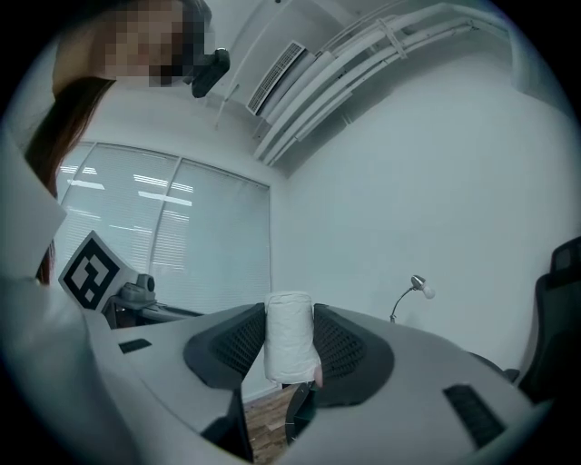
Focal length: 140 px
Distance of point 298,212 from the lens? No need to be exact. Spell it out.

one hundred sixty-five centimetres

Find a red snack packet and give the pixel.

not in the image

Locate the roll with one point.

289,335

